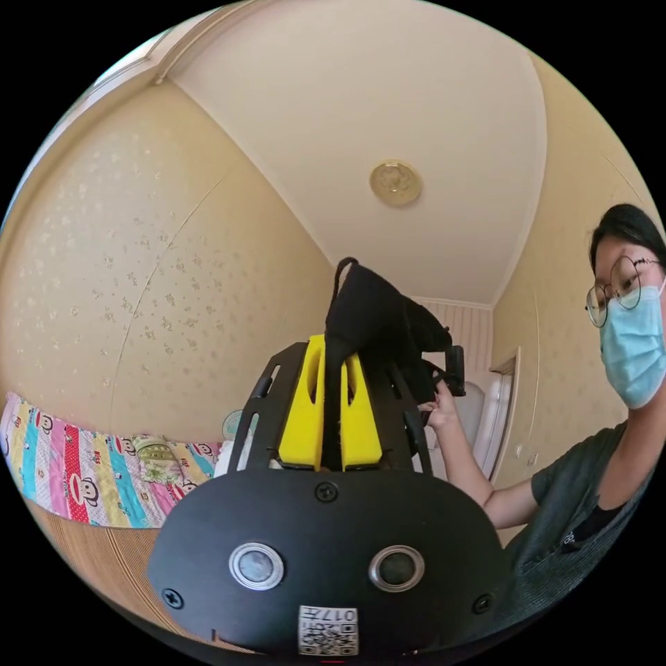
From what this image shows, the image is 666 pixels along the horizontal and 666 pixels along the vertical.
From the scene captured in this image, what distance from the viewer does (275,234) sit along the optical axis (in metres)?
1.78

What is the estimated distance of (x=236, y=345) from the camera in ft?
5.28

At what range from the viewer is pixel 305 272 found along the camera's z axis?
2.30 metres

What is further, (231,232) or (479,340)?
(479,340)

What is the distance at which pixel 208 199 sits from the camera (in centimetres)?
110.2

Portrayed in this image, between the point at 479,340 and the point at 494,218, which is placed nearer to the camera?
the point at 494,218

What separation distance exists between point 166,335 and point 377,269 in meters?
2.50

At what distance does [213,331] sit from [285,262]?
1.06 metres

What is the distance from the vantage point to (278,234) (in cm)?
182.3

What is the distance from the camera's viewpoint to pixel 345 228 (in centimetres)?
204.0

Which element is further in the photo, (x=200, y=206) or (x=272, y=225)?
(x=272, y=225)

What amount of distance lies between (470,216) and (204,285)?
2.43 meters

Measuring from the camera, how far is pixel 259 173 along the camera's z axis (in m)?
1.41

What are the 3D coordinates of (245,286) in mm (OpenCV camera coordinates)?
(-820, -472, 1611)

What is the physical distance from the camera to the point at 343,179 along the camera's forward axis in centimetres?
142.8

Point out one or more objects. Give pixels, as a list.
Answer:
- black pants (371, 326)

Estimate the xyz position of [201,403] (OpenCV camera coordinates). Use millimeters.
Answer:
(-1111, 527, 1333)

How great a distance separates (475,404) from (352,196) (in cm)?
298.1
